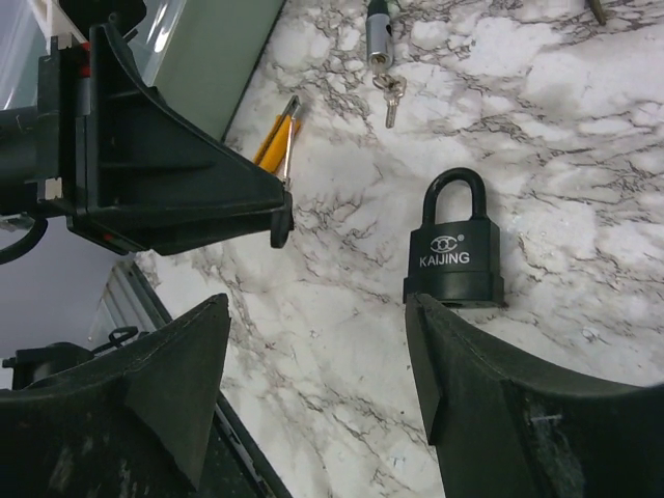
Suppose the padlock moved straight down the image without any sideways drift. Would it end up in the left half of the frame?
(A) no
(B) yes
A
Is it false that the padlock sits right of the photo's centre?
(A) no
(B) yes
A
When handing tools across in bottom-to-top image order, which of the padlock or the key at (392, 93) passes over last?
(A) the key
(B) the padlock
A
